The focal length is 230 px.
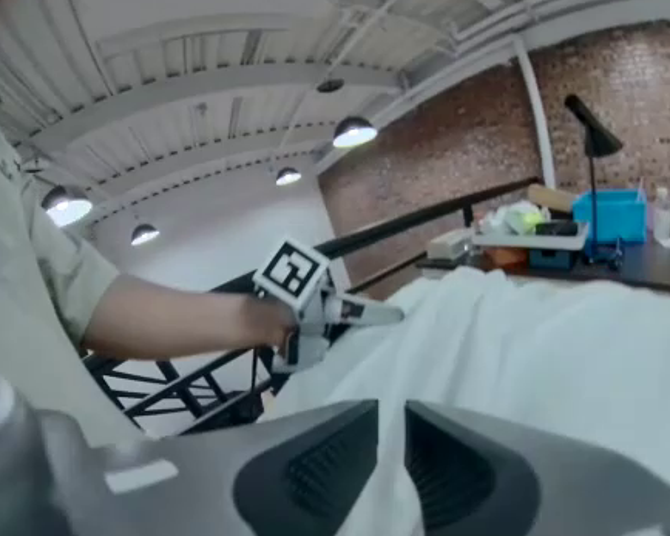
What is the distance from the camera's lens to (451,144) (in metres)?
2.752

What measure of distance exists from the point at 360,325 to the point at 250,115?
4.162 metres

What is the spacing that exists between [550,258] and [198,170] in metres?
5.919

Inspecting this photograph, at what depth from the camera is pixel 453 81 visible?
2.322m

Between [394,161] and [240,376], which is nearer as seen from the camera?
[394,161]

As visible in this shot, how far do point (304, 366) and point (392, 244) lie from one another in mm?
4599

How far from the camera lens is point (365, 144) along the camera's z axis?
4340mm

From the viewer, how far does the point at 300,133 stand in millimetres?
4484

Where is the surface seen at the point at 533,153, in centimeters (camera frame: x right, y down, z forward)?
(208.4, -134.1, 184.9)

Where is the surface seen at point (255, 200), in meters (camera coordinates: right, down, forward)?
(-1.996, -1.678, 5.796)

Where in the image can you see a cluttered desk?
(619, 263)

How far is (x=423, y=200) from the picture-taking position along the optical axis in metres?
3.555

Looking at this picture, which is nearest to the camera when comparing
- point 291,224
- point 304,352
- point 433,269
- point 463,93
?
point 304,352

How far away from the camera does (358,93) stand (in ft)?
11.352

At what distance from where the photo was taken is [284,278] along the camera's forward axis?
0.871ft

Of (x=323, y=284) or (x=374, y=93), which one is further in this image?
(x=374, y=93)

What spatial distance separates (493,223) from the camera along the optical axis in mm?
672

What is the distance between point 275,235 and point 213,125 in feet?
10.339
